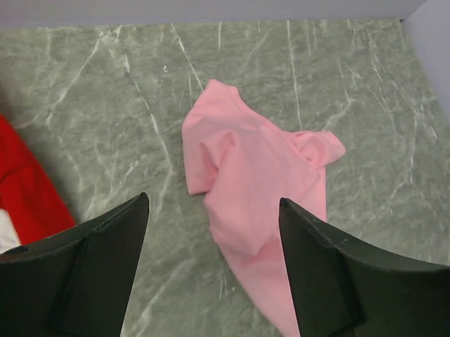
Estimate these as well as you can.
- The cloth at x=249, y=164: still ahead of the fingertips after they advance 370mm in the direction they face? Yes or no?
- No
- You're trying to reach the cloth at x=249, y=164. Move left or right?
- Pretty sure it's right.
